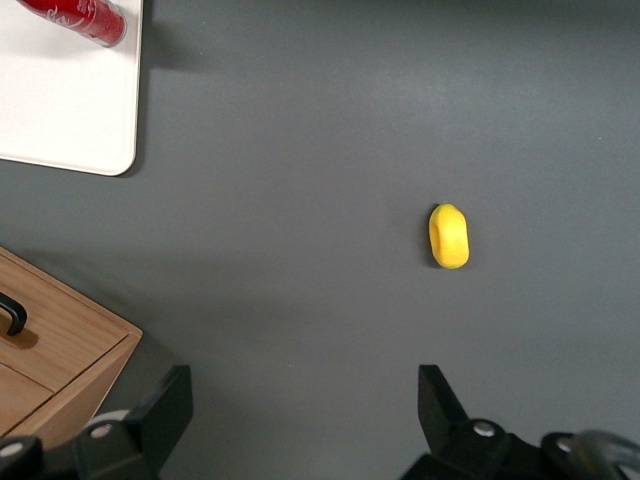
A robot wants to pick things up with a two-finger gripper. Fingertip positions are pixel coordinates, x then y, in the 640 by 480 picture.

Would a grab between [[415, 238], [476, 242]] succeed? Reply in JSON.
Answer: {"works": true}

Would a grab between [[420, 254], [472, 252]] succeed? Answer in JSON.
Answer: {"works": true}

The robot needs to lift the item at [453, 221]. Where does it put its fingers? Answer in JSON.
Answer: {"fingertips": [[422, 237], [469, 232]]}

